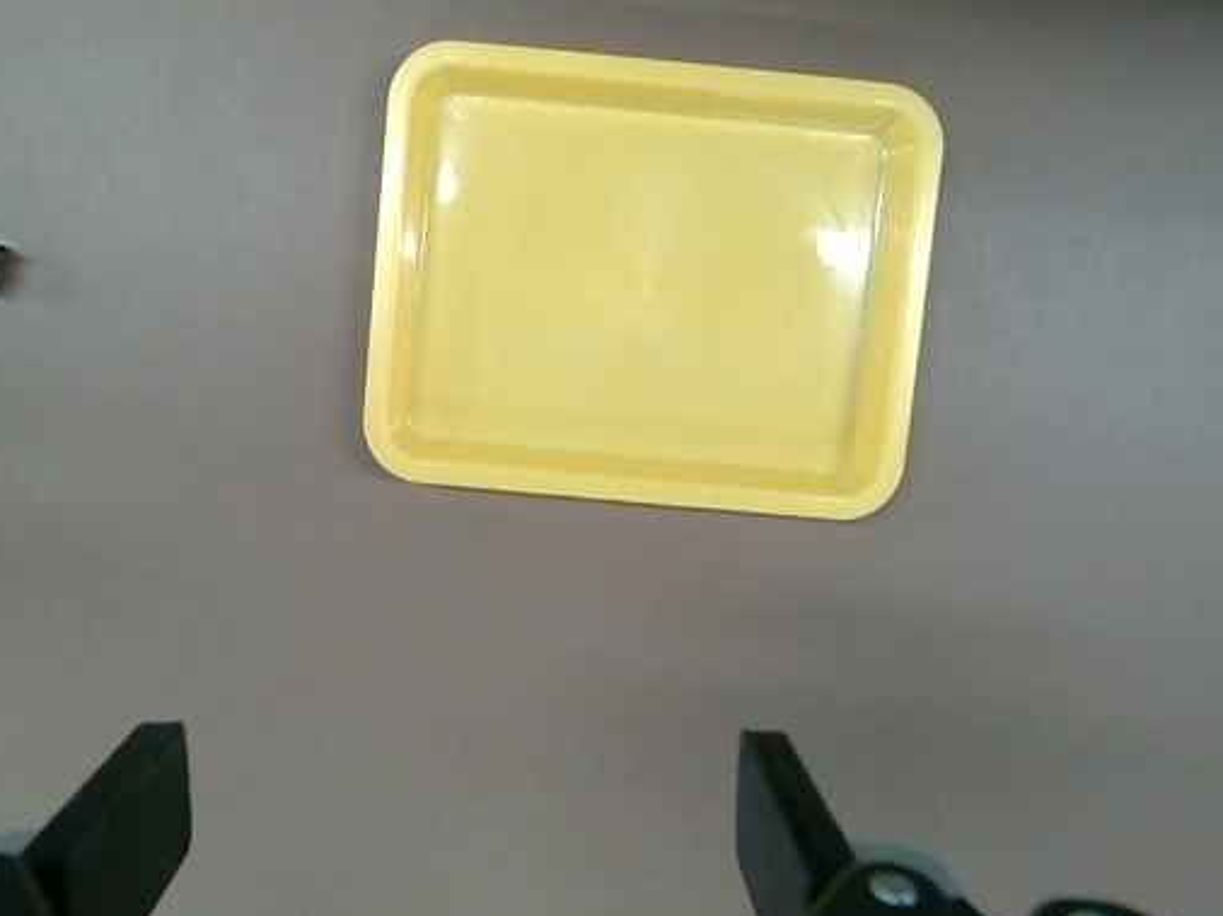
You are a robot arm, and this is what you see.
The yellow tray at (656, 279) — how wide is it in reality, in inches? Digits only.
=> 13.2
